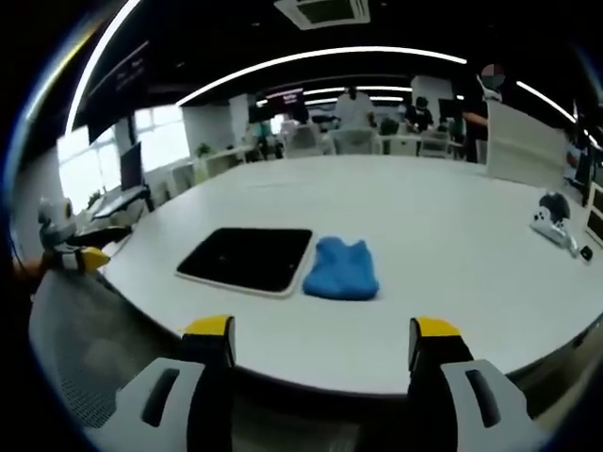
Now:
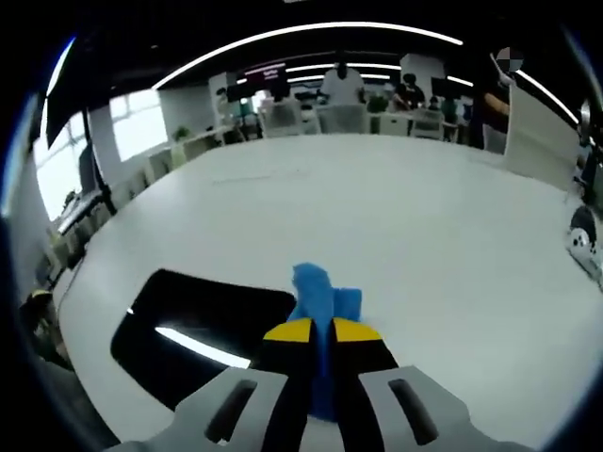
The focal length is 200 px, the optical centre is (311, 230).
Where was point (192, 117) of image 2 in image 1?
[213, 135]
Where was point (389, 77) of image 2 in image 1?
[402, 99]
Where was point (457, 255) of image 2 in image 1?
[413, 218]
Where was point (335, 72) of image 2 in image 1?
[347, 96]
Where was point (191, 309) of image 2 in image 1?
[250, 240]
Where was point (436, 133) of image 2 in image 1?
[443, 152]
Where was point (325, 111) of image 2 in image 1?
[339, 135]
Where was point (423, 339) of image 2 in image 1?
[381, 248]
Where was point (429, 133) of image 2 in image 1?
[435, 153]
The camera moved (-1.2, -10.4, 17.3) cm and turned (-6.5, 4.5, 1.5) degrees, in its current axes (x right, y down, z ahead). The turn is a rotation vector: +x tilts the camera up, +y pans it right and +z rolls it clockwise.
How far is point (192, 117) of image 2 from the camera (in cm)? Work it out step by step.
Same point in image 1: (213, 135)
Lens distortion: too large to triangulate
Depth ≈ 452.8 cm
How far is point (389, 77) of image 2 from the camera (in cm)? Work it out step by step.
Same point in image 1: (402, 99)
Lens distortion: too large to triangulate
Depth ≈ 414.2 cm
